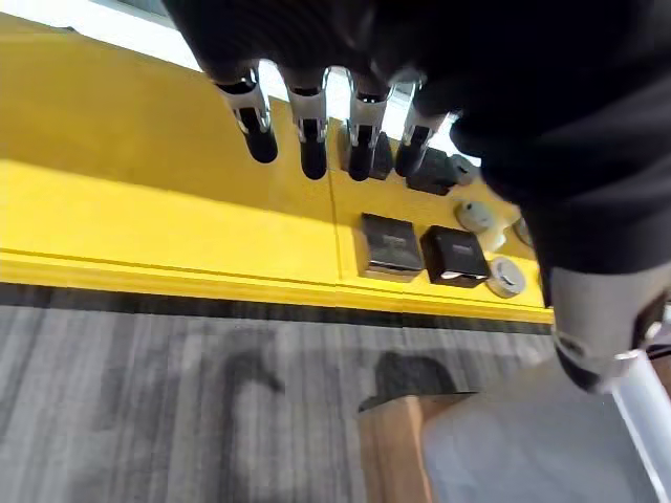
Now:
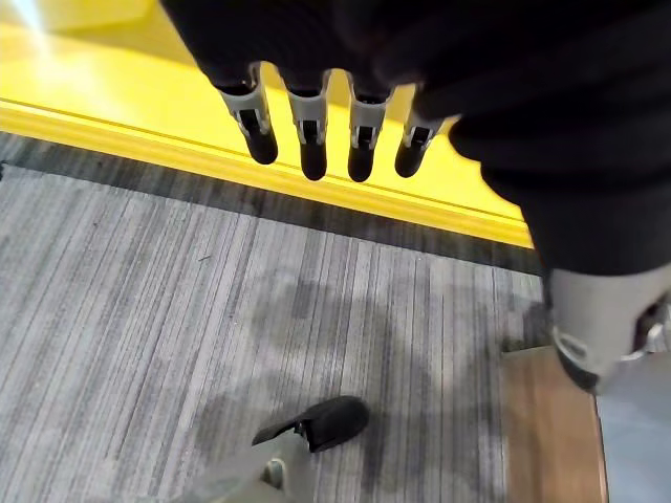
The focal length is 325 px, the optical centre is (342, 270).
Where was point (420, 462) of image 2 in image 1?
out of view
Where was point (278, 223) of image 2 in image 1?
[35, 308]
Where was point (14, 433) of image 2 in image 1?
out of view
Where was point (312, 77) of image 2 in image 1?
on the gripper
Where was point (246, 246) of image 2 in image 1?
out of view
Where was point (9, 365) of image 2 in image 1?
out of view
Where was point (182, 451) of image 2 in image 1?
out of view
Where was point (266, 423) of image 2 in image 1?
out of view
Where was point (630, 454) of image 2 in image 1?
out of view
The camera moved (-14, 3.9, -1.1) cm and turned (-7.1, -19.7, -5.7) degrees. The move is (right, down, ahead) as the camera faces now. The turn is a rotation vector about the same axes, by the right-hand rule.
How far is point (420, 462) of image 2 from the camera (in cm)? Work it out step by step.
In image 1: out of view, so can't triangulate
Depth ≈ 52.5 cm
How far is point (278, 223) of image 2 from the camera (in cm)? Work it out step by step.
In image 1: (35, 308)
Lens distortion: small
Without the rotation = (35, 308) rotated by (7.1, 19.7, 5.7) degrees = (200, 244)
Shift in x = 200 - 278 = -78 px
Pixels from centre = 200 - 342 = -142 px
Depth = (focal length × move right - pixels from centre × move ahead) / shift = (325 × (-14) - (-142) × (-1.1)) / (-78) = (-4550 - 156.2) / (-78) = -4706.2 / (-78) = 60.3 cm
